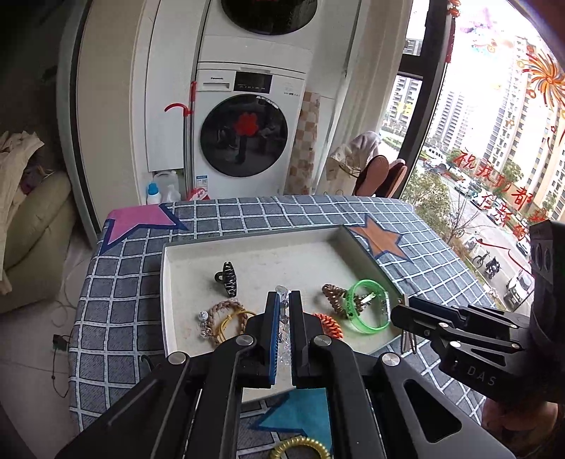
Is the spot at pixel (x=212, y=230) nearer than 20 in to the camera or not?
Yes.
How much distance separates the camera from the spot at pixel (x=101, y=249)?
10.3 in.
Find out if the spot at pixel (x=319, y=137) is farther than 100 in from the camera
No.
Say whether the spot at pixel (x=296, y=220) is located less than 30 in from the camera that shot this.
Yes.
